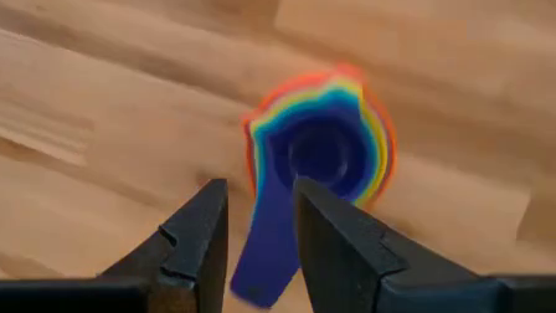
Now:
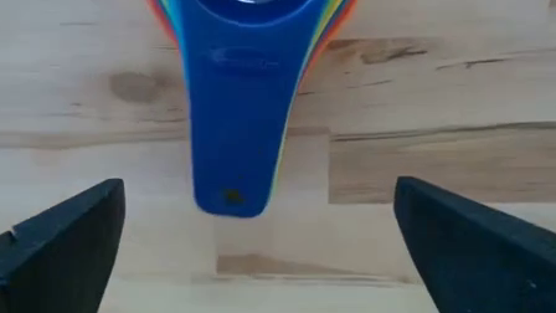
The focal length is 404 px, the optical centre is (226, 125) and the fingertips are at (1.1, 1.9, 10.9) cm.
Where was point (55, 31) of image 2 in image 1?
[173, 129]
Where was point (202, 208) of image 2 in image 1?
[234, 291]
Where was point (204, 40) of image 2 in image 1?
[272, 200]
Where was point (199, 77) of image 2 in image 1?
[261, 219]
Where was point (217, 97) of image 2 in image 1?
[268, 234]
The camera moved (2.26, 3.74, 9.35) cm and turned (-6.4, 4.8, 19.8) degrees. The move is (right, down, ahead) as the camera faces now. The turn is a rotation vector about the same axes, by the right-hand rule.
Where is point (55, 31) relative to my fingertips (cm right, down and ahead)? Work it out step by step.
In image 1: (173, 129)
Lens distortion: small
Without the rotation = (173, 129) rotated by (6.4, -4.8, -19.8) degrees = (135, 108)
Disparity in x = 135 - 55 = 80 px
Pixels from centre = 135 - 226 = -91 px
Depth = (focal length × move right - pixels from centre × move ahead) / disparity = (404 × 2.26 - (-91) × 9.35) / 80 = (913.04 - (-850.85)) / 80 = 1763.89 / 80 = 22.0 cm
Right of the camera = (x - centre x) × depth / focal length = (55 - 226) × 22.0 / 404 = -9.3 cm
Down from the camera = (y - centre y) × depth / focal length = (31 - 125) × 22.0 / 404 = -5.1 cm
Offset = (right, down, depth) - fingertips = (-9.3, -5.1, 22.0) - (1.1, 1.9, 10.9) = (-10.4, -7.0, 11.1) cm
Between the fingers? no
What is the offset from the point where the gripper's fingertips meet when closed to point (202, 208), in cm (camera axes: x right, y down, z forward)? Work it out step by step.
In image 1: (234, 291)
Lens distortion: small
Without the rotation = (234, 291) rotated by (6.4, -4.8, -19.8) degrees = (247, 234)
Disparity in x = 247 - 202 = 45 px
Pixels from centre = 247 - 226 = 21 px
Depth = (focal length × move right - pixels from centre × move ahead) / disparity = (404 × 2.26 - 21 × 9.35) / 45 = (913.04 - 196.35) / 45 = 716.69 / 45 = 15.9 cm
Right of the camera = (x - centre x) × depth / focal length = (202 - 226) × 15.9 / 404 = -0.9 cm
Down from the camera = (y - centre y) × depth / focal length = (208 - 125) × 15.9 / 404 = 3.3 cm
Offset = (right, down, depth) - fingertips = (-0.9, 3.3, 15.9) - (1.1, 1.9, 10.9) = (-2.0, 1.4, 5.0) cm
Between the fingers? no
